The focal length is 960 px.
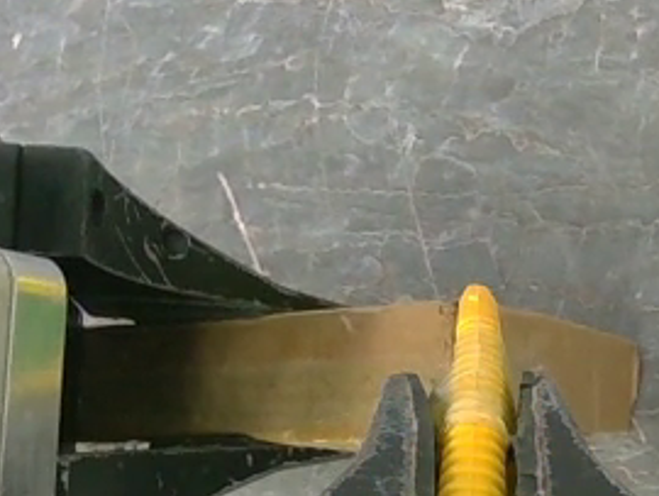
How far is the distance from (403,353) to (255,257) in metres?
0.220

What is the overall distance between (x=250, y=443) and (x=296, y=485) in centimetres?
15.0

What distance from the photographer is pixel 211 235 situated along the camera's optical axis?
450 mm

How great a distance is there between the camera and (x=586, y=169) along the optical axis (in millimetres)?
354

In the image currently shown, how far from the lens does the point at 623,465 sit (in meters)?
0.308

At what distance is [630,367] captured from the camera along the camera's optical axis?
31.2 centimetres

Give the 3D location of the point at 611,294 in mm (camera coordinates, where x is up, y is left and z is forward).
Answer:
(-17, -101, 331)

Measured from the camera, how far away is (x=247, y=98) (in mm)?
468

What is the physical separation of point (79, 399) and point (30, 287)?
0.423 ft

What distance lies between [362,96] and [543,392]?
309 mm

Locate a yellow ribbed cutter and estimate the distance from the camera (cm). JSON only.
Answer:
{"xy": [477, 421], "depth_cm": 12.2}

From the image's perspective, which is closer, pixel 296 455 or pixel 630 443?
pixel 296 455

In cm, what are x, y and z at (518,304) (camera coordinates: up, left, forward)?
(-2.1, -7.1, 35.1)

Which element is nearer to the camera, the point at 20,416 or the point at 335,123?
the point at 20,416

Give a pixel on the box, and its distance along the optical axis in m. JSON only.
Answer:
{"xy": [242, 375], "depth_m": 0.243}

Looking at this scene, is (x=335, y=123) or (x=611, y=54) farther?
(x=335, y=123)

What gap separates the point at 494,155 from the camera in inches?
14.93

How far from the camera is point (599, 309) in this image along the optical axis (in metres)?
0.332

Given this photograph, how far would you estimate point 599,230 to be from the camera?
1.122 feet
